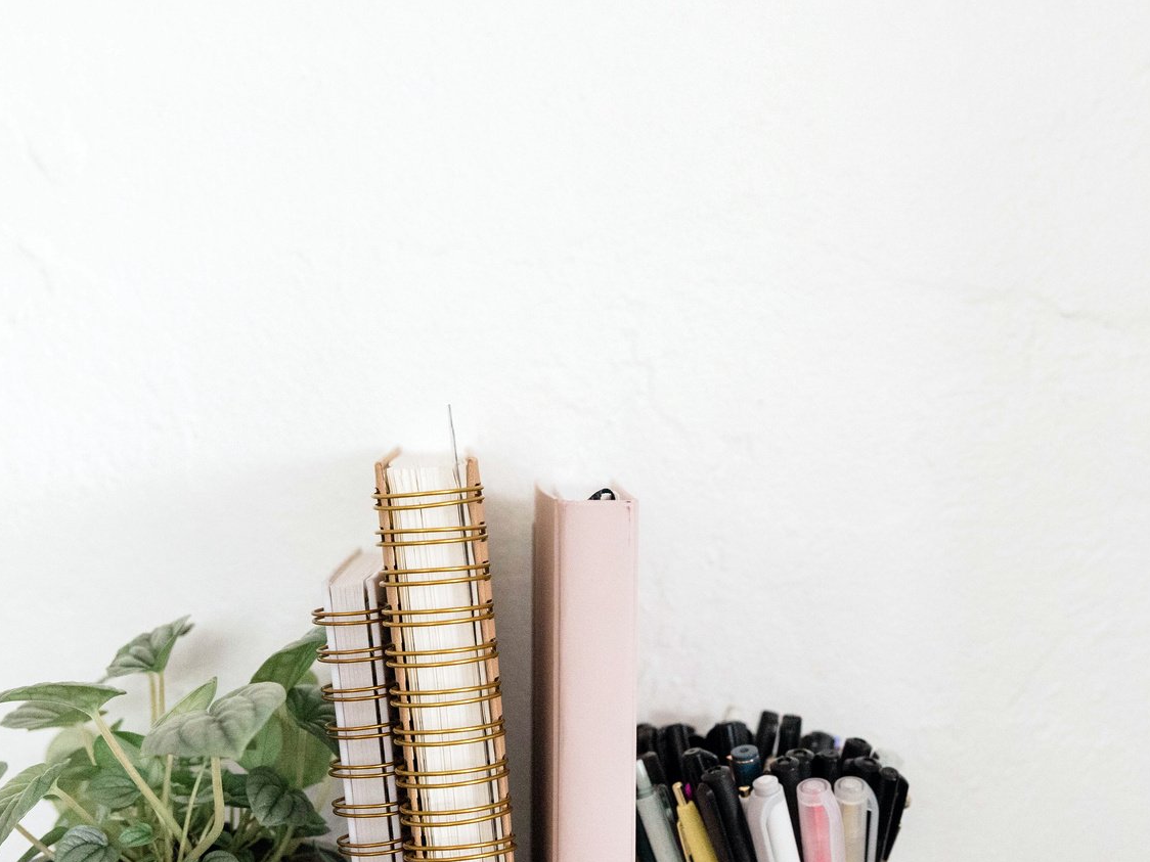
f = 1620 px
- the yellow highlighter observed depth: 67.4 cm.
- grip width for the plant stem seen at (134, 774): 0.4 cm.
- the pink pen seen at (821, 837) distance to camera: 66.5 cm.
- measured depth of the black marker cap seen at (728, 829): 66.4 cm.
